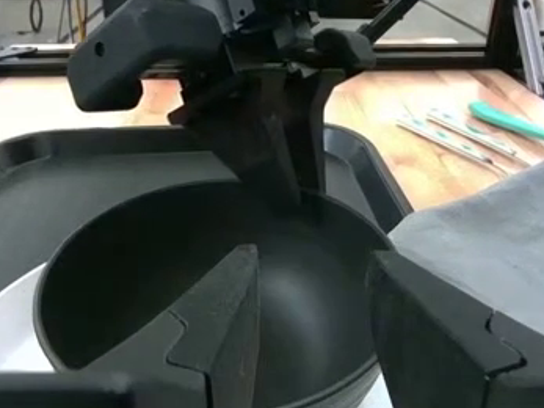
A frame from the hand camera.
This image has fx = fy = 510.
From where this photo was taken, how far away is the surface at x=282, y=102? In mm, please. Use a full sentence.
Relative to the camera, the surface at x=282, y=102 sits at a depth of 277 millimeters.
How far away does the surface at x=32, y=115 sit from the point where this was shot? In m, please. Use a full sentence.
The z-distance from the camera to the surface at x=32, y=115 is 0.58 meters.
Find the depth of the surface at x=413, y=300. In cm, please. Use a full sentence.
The surface at x=413, y=300 is at a depth of 8 centimeters.
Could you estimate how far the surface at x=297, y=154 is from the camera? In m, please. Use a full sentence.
The surface at x=297, y=154 appears at a camera distance of 0.27 meters.
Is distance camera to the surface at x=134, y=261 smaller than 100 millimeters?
No
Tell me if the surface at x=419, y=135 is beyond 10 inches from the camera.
Yes
